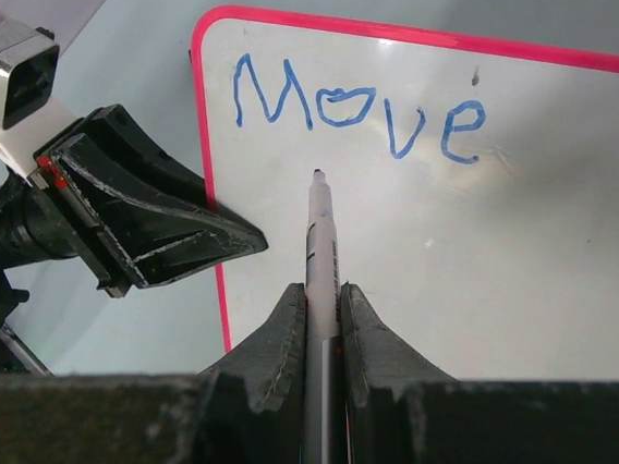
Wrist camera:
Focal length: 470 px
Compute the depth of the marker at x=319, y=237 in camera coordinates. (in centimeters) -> 15 centimeters.
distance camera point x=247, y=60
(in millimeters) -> 243 millimeters.
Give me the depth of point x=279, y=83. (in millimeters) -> 241 millimeters.
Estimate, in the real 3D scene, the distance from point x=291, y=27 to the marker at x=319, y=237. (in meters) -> 0.12 meters.
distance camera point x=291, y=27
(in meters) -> 0.22 meters.
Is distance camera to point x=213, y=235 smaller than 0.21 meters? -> No.
